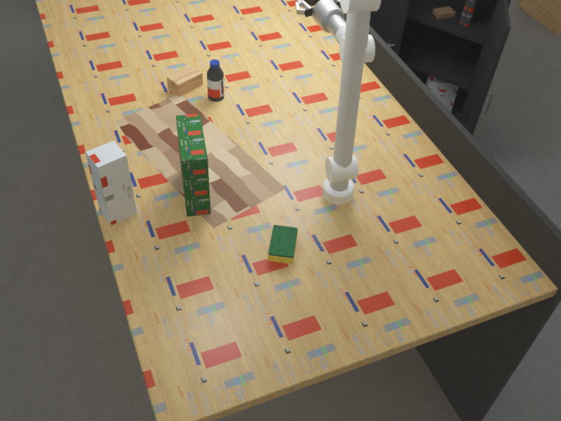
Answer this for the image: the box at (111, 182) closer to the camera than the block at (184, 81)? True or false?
true

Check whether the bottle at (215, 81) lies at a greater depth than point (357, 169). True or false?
true

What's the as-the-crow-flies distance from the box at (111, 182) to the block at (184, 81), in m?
0.56 m

